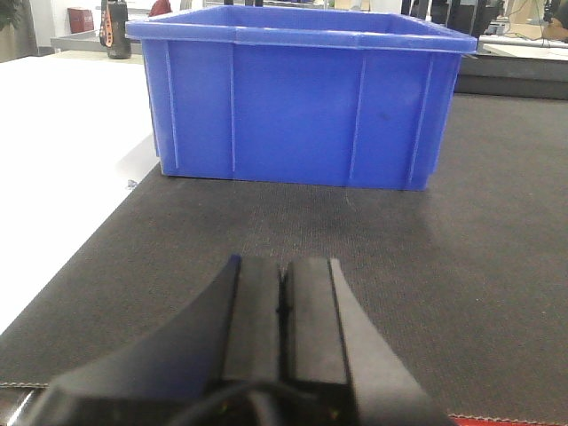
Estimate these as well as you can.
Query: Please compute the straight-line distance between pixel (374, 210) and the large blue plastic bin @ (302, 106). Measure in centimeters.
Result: 14cm.
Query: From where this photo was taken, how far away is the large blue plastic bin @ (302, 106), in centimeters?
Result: 47cm.
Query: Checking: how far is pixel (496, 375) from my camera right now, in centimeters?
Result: 27cm.
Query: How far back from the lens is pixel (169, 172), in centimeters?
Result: 52cm.
